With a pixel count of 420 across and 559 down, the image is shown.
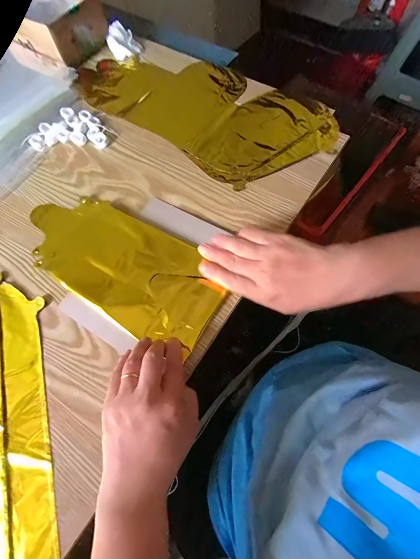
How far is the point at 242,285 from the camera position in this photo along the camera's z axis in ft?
0.941

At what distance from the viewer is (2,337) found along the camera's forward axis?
1.045ft

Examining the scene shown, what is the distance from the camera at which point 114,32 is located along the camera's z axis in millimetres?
515

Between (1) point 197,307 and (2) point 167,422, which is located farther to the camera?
(1) point 197,307

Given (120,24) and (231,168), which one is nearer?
(231,168)

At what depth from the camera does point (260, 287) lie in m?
0.277

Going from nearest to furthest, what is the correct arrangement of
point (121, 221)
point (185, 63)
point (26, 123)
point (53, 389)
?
point (53, 389) < point (121, 221) < point (26, 123) < point (185, 63)

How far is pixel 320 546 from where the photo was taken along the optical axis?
185mm

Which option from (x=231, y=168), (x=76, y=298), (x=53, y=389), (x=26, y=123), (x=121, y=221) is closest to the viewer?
(x=53, y=389)

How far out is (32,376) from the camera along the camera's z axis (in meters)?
0.300

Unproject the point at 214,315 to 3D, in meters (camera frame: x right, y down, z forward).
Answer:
(0.005, 0.042, 0.316)

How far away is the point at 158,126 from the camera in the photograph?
20.34 inches

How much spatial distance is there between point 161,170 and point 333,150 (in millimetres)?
259

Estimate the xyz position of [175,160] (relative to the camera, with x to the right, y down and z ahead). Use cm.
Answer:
(-5.2, -18.2, 41.2)

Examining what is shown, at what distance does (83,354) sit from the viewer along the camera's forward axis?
307 millimetres

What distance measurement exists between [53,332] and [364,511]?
333 mm

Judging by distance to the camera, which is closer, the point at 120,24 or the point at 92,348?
the point at 92,348

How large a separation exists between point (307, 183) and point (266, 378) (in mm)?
291

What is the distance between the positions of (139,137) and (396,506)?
0.512 meters

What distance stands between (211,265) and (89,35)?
52.7cm

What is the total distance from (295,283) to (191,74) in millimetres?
462

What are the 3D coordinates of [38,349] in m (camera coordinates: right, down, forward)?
(-0.198, 0.081, 0.312)

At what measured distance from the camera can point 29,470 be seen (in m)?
0.266
